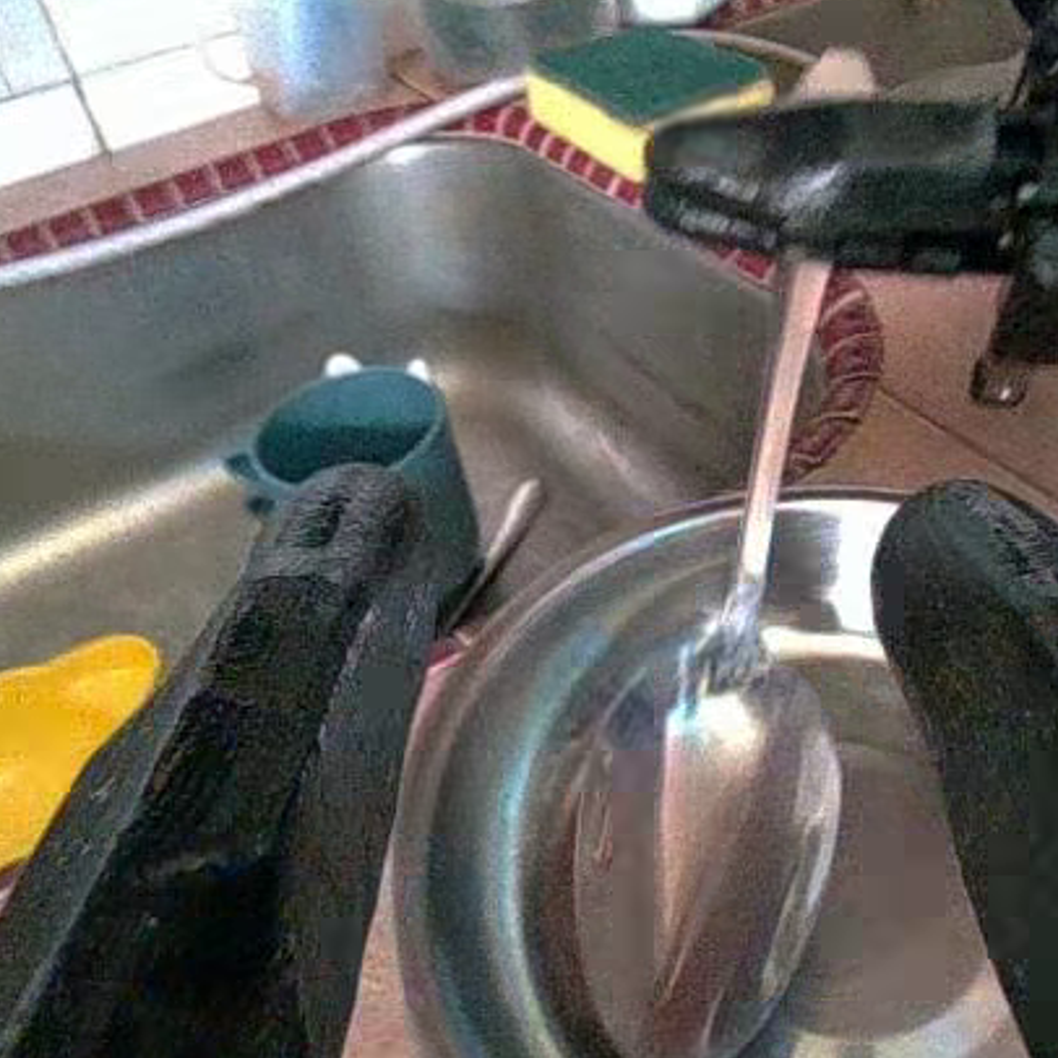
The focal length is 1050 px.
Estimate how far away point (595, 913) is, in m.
0.187
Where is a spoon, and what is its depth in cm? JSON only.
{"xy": [712, 790], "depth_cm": 19.7}
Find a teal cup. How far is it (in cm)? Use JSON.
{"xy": [381, 418], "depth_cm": 46.2}
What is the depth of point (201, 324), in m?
0.499
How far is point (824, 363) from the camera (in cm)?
31.6
